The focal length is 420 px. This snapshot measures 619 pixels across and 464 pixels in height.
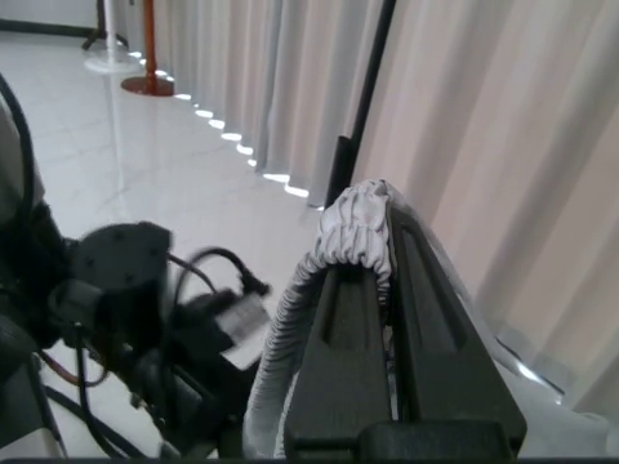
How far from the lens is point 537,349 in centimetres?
133.8

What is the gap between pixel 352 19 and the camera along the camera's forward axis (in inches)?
65.68

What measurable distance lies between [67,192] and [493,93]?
1.78 m

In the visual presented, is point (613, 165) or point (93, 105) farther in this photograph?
point (93, 105)

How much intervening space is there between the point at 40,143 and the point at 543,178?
235.9 cm

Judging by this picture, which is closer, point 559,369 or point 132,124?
point 559,369

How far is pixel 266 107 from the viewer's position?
214.2cm

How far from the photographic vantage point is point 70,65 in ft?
10.92

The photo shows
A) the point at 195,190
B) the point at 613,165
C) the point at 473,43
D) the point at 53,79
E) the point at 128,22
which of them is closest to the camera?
the point at 613,165

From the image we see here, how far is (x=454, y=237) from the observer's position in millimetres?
1532

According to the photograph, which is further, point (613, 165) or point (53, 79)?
point (53, 79)

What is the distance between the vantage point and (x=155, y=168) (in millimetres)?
2191

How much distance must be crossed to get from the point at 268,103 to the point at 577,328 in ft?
5.47

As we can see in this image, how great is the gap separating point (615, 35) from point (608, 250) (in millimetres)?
562

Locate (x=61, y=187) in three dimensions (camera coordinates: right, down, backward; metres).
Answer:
(-1.106, -0.199, -1.940)

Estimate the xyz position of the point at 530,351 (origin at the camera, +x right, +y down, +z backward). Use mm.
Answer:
(751, 406, -1358)

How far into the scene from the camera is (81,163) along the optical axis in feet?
7.05

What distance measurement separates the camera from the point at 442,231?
5.117 ft

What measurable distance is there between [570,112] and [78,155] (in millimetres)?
2199

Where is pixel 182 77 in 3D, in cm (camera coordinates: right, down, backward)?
(-89.0, -108.6, -300.5)

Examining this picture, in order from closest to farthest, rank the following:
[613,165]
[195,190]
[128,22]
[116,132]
[613,165] < [195,190] < [116,132] < [128,22]

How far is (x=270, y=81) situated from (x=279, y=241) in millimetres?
826

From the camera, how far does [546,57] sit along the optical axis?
1128mm
